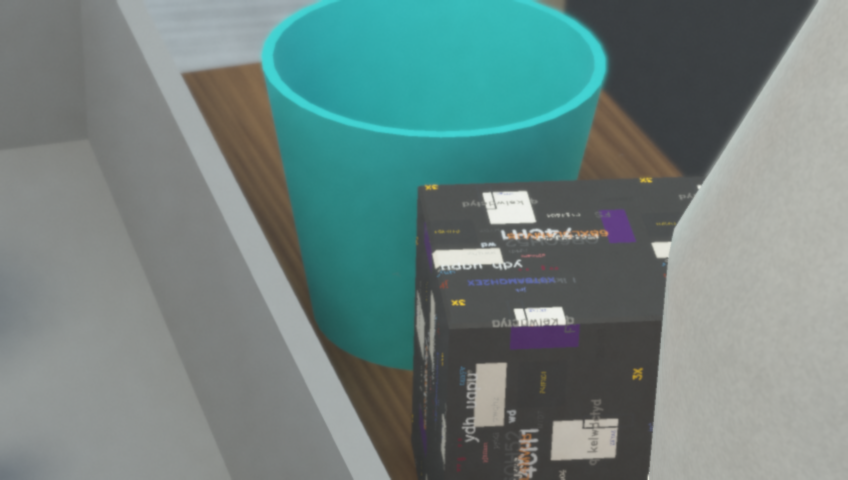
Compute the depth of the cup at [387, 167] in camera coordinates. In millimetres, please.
574 mm
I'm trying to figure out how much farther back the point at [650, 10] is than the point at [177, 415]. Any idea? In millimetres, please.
1963 mm
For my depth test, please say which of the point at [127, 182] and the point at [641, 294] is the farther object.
the point at [127, 182]
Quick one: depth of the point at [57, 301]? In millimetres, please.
636 mm
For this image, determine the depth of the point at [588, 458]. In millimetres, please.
519 mm
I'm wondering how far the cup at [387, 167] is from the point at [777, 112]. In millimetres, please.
291 mm
